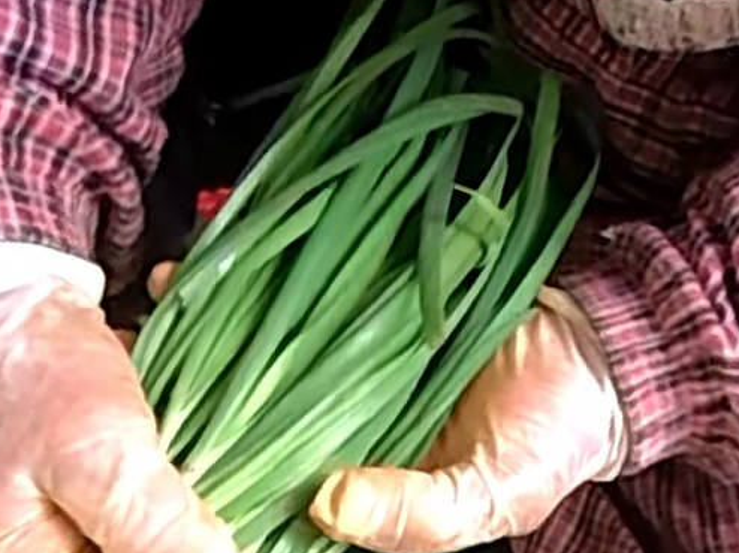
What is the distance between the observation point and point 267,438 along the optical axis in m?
0.320

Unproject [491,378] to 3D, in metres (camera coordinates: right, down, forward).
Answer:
(0.039, 0.033, 0.349)

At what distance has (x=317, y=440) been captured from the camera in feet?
1.063

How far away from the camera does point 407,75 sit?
0.397 m

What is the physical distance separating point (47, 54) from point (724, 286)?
0.729ft

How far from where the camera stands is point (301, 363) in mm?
333

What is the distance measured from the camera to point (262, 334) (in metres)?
0.332

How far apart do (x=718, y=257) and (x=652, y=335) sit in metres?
0.034

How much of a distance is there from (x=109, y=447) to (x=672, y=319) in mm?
177

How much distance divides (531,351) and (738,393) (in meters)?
0.066

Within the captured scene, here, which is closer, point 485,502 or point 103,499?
point 103,499

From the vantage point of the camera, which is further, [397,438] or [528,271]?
[528,271]

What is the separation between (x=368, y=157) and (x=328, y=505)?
12.2cm

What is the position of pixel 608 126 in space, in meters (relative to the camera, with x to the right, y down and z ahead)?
(0.098, -0.061, 0.441)

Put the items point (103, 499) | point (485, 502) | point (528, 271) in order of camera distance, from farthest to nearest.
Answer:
point (528, 271) > point (485, 502) > point (103, 499)

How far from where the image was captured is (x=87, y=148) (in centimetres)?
33.9

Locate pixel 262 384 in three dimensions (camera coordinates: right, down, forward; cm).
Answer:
(-3.1, 3.1, 32.5)

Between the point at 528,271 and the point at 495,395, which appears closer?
the point at 495,395

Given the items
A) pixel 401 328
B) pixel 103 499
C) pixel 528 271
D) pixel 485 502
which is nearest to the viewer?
pixel 103 499

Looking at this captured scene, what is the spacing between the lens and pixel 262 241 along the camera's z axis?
1.146ft

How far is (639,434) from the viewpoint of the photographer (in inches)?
13.68

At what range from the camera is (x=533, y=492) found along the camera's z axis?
1.043 feet

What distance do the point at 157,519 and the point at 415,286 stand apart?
0.362 feet
